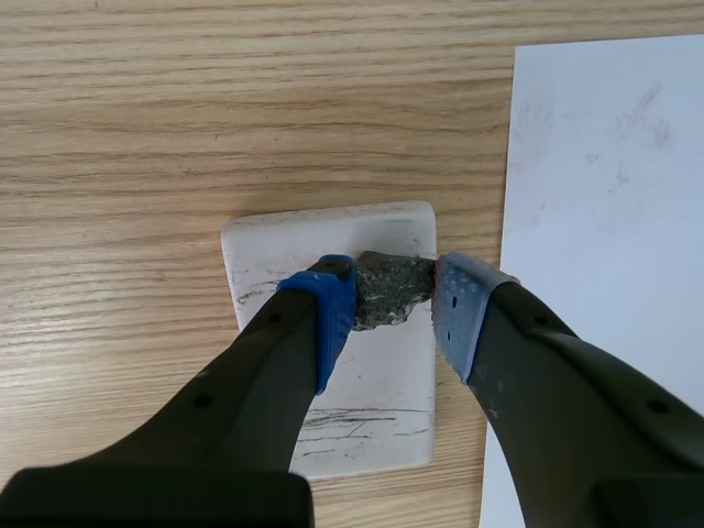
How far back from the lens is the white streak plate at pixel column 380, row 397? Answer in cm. around 13.9 centimeters
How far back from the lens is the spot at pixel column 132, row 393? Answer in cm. around 14.8 centimeters
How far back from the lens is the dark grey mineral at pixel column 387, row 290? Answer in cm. around 13.3 centimeters
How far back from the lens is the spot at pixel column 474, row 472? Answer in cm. around 18.2 centimeters
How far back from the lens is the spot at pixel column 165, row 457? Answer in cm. around 6.2 centimeters
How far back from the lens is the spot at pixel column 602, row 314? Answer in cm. around 15.3 centimeters
